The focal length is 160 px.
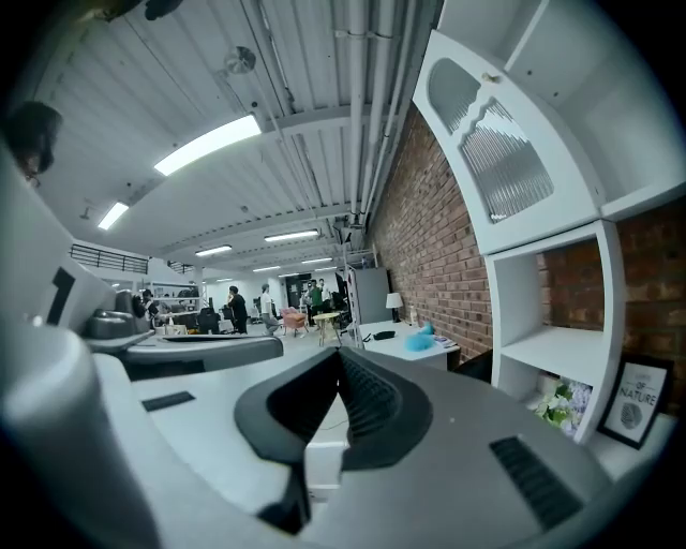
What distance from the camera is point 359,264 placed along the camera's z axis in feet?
10.21

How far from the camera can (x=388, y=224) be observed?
215.7 cm

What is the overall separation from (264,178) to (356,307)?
7.599ft

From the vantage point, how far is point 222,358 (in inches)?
3.01

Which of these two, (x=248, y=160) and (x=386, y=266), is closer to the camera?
(x=248, y=160)

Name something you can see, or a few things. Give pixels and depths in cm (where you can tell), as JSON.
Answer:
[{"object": "brick wall", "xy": [428, 240], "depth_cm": 118.5}, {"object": "ceiling lights", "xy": [209, 144]}]

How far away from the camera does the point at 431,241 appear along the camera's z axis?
1.14 metres

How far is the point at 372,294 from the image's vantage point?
7.699ft

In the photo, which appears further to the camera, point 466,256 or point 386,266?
point 386,266

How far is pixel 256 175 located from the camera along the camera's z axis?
74.95 inches

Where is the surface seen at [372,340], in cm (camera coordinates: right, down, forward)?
(27.5, 64.2, 137.3)

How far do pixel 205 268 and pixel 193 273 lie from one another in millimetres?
399

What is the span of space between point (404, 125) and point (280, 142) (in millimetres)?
1299

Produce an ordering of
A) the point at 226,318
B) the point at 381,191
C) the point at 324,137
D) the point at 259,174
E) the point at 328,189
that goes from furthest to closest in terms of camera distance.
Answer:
1. the point at 226,318
2. the point at 328,189
3. the point at 381,191
4. the point at 259,174
5. the point at 324,137

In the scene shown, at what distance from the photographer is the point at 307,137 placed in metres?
1.50

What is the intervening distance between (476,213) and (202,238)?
15.218 feet

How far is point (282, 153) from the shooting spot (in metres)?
1.65

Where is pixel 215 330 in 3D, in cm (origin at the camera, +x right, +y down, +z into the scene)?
(-279.9, 137.7, 295.2)
